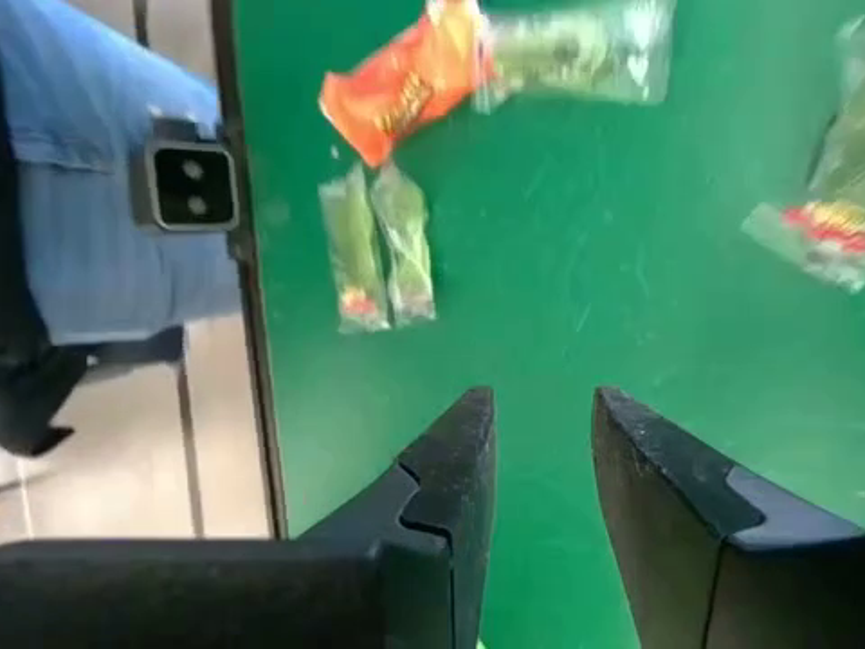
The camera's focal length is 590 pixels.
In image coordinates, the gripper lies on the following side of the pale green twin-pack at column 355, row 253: right.
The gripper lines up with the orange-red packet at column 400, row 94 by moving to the left.
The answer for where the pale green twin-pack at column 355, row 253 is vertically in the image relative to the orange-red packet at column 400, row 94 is down.
